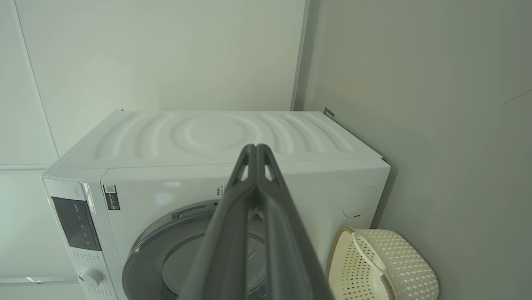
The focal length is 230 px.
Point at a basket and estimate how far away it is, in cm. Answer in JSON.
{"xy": [368, 278], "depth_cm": 60.1}
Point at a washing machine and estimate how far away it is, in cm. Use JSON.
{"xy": [134, 184], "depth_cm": 51.9}
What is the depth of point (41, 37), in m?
0.885
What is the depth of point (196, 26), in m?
0.948
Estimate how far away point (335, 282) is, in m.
0.627
